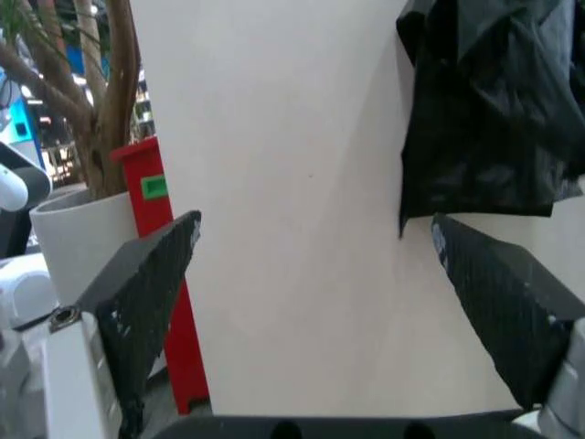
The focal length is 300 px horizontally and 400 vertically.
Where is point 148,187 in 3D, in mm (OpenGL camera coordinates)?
(-346, 59, -723)

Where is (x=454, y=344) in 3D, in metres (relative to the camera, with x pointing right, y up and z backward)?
(0.336, -0.190, -0.605)

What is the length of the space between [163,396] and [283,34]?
33.18 inches

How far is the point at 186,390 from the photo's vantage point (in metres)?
0.826

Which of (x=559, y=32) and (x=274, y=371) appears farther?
(x=274, y=371)

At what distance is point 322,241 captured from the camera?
57.7cm

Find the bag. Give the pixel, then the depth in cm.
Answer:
[494,110], 38.1 cm

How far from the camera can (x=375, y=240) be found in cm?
56.9

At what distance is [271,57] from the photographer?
1.683 feet

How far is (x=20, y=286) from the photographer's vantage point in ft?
4.839

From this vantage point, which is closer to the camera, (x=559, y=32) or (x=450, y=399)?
(x=559, y=32)

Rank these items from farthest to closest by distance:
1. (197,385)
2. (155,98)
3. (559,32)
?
(197,385) → (155,98) → (559,32)

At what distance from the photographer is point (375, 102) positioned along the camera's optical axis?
51.9 centimetres

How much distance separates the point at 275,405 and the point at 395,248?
0.368 metres

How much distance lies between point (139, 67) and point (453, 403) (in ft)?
3.470

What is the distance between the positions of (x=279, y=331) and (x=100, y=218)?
52.9 cm

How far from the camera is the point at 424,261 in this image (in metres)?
0.571

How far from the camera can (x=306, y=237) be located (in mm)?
577
